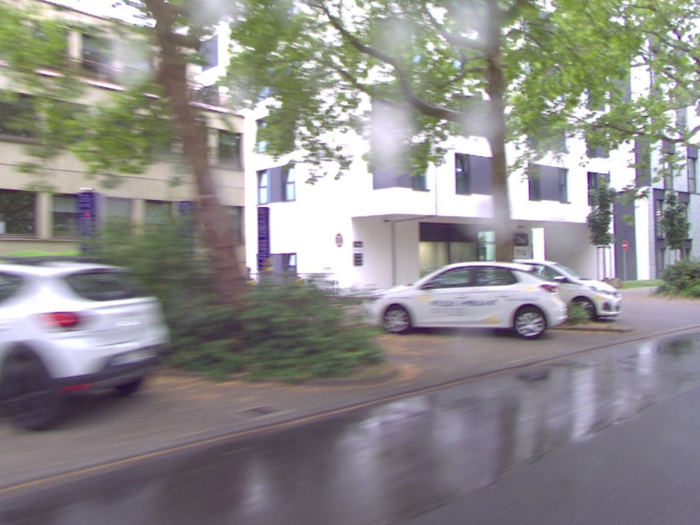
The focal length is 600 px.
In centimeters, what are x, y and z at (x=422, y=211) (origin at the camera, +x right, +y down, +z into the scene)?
(347, -243, 3010)

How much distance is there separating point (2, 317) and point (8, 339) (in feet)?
0.74

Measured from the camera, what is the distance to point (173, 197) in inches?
325

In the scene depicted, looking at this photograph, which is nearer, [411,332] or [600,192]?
[411,332]

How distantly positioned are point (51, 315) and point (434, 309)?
8.34 m

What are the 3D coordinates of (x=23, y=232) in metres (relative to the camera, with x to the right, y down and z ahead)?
(-11.57, -1.02, 20.09)

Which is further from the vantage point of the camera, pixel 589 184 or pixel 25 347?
pixel 589 184

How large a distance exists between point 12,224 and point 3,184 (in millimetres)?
5712

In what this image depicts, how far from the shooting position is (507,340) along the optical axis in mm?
11771

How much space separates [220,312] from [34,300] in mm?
2769

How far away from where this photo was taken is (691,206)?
1593 inches

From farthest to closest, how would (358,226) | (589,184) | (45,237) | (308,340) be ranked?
(589,184), (358,226), (45,237), (308,340)

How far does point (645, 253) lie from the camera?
45.9 metres

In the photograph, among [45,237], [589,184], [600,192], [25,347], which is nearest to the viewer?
[25,347]

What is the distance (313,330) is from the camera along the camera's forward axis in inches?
302

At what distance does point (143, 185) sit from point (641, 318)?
15.4m

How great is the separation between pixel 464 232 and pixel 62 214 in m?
23.9

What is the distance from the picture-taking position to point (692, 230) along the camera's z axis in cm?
5024

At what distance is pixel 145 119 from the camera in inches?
502

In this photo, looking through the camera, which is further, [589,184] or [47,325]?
[589,184]

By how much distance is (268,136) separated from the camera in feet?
69.7

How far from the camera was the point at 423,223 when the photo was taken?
114 feet

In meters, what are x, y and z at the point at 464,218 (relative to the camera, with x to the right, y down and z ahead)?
(6.79, -2.56, 36.84)
